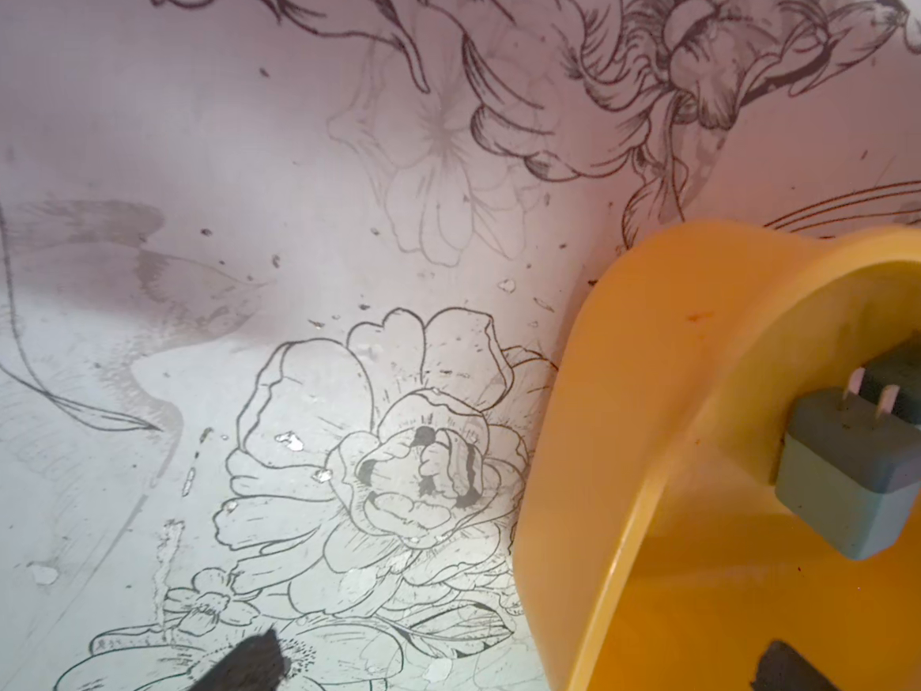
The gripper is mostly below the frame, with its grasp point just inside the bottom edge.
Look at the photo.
(1) In gripper-forward terms, how far away is the yellow tray @ <668, 568> from the tips? A rough figure will do. Say it as you would aloud.
Solution: ten centimetres
(2) Left/right offset of the yellow tray @ <668, 568> with respect to the end effector? A rough figure will do. Say it as you would aloud.
Solution: six centimetres to the right
